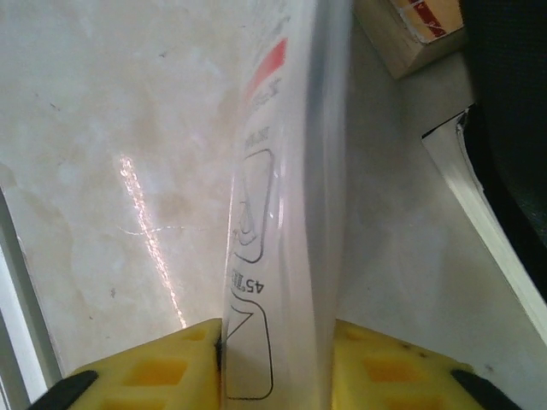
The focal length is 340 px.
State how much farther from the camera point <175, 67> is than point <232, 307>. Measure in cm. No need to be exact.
6
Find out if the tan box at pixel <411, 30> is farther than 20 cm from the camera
No
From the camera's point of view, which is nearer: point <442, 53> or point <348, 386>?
point <348, 386>
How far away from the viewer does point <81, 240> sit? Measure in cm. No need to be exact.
14
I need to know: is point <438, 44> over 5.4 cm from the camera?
Yes
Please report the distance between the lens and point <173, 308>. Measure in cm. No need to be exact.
13
